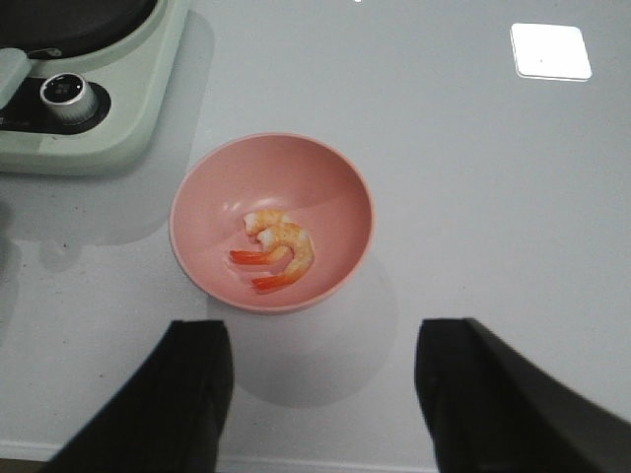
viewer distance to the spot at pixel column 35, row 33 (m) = 0.392
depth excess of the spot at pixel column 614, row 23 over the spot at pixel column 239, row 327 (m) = 0.159
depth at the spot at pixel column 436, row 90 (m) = 0.456
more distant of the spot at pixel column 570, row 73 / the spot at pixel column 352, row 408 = spot at pixel column 570, row 73
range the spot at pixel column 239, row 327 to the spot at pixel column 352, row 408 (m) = 0.095
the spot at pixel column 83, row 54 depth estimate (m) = 0.380
